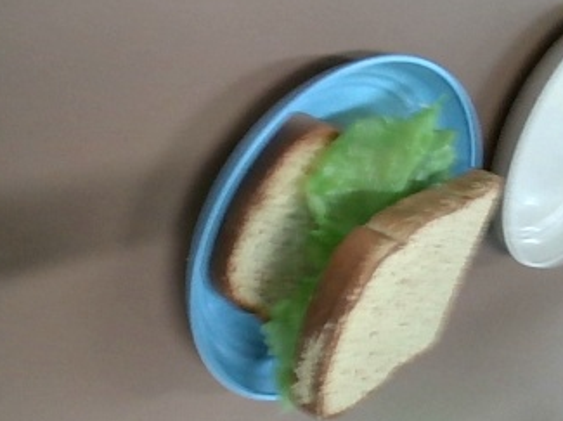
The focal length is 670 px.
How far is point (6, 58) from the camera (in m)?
0.241
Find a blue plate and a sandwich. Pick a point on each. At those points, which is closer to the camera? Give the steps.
Blue plate: pixel (226, 317), depth ≈ 34.9 cm
Sandwich: pixel (364, 265), depth ≈ 28.0 cm
Compare the depths: 28.0 < 34.9
Answer: sandwich
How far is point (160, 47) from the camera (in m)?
0.275
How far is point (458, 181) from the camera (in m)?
0.327
